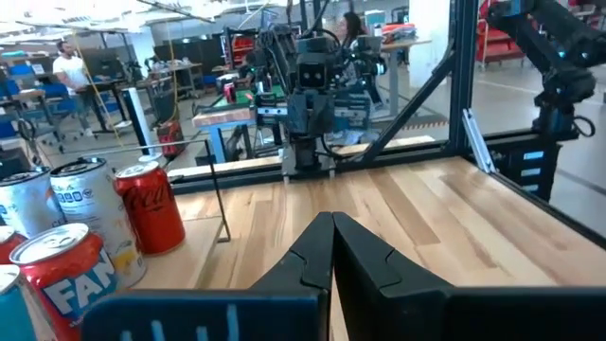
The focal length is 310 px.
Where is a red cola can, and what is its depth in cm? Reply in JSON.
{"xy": [144, 188], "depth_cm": 39.6}
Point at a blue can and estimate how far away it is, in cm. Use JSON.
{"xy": [26, 325], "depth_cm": 19.4}
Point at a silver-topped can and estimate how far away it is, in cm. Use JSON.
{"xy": [89, 199], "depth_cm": 33.0}
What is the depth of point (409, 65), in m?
4.036
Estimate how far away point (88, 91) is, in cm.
433.8
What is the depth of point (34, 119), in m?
4.221
